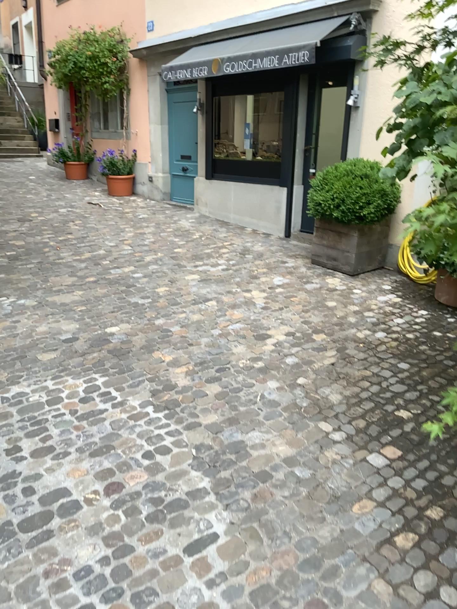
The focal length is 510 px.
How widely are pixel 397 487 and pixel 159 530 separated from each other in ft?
3.56

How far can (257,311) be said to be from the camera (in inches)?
169

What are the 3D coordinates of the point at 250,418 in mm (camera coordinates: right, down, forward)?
(124, 668, 2807)

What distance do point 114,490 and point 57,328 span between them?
6.18 feet

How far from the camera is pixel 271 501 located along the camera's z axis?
7.21ft

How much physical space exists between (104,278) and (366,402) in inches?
114

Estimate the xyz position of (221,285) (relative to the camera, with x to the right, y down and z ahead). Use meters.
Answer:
(-0.06, -0.12, 4.86)

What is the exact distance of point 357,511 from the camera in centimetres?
216

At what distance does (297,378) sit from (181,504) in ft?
4.35

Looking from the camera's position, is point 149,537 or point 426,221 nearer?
point 426,221

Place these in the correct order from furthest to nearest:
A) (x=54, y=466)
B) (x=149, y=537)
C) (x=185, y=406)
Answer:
(x=185, y=406) > (x=54, y=466) > (x=149, y=537)

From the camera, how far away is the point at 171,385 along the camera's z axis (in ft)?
10.2

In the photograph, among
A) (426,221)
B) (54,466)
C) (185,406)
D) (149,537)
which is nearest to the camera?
(426,221)

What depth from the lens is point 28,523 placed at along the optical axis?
203 centimetres

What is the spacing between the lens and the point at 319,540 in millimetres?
2020

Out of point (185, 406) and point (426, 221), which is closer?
point (426, 221)

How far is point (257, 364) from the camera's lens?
342 cm

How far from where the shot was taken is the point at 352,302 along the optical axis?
4594 mm

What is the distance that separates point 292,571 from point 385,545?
1.32ft

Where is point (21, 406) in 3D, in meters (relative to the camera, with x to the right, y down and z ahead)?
(-1.15, 0.61, 2.82)

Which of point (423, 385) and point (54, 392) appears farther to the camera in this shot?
point (423, 385)

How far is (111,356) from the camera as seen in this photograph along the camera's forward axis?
11.2ft

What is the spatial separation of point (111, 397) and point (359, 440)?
1.40 m
